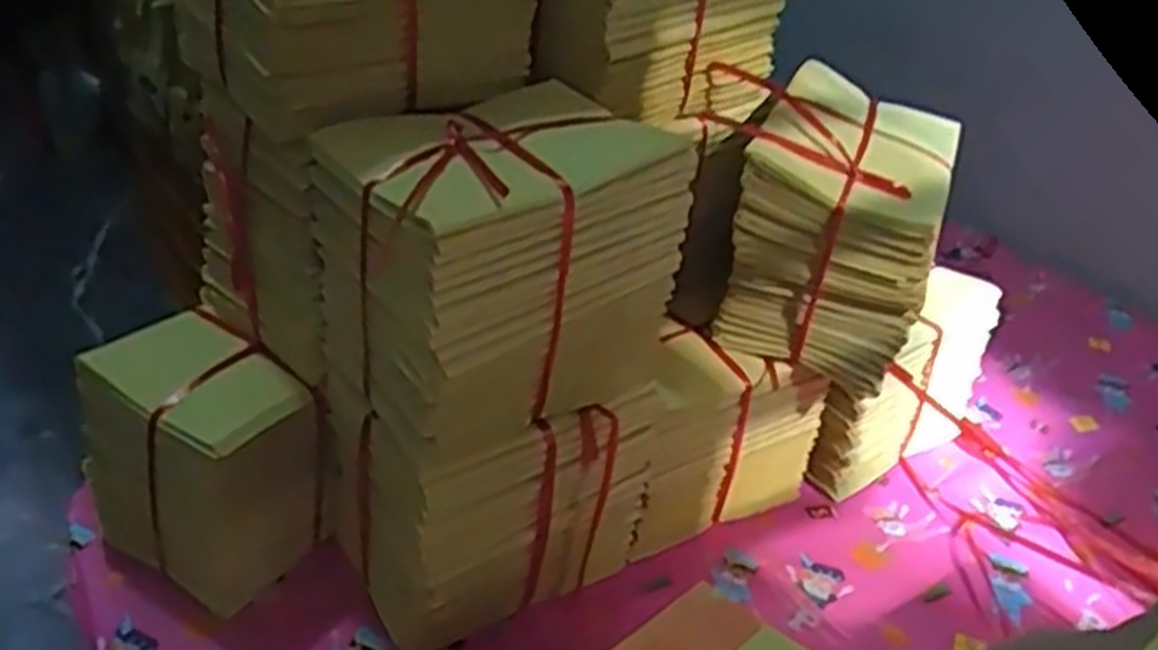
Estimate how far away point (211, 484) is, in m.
0.580
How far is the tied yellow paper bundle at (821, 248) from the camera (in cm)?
67.5
